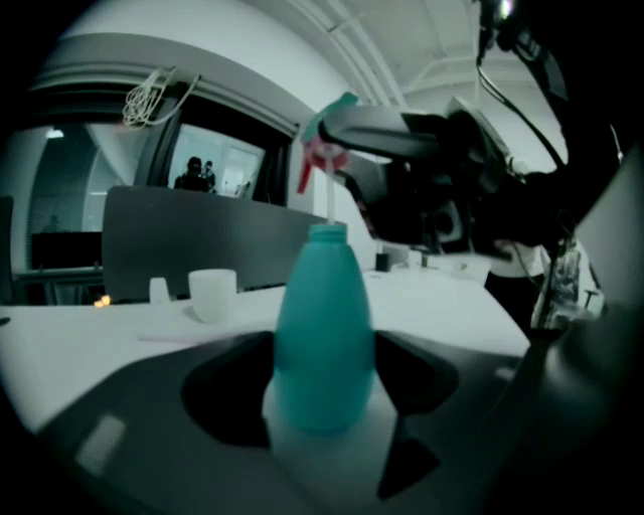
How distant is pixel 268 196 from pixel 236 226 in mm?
724

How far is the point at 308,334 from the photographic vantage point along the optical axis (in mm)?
73

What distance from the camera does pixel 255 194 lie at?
105.1 centimetres

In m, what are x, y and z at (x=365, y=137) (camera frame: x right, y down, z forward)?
(0.028, -0.079, 0.082)

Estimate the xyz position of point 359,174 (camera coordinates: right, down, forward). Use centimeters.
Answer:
(3.5, -8.1, 13.5)

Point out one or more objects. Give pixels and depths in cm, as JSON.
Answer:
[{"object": "teal spray bottle", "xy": [325, 342], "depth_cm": 7.1}]

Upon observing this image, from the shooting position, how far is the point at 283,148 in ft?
2.927

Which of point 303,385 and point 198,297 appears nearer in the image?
point 303,385

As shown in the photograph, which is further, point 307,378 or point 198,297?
point 198,297

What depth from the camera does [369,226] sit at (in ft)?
0.478

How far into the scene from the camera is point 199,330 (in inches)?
7.00

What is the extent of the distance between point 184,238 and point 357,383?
0.389m

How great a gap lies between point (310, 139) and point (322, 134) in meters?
0.042

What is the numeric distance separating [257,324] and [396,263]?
129.1 cm

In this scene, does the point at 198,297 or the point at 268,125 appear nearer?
the point at 198,297

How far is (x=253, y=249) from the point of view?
1.254ft

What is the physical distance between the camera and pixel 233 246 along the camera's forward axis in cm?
34.5

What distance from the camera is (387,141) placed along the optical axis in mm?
81
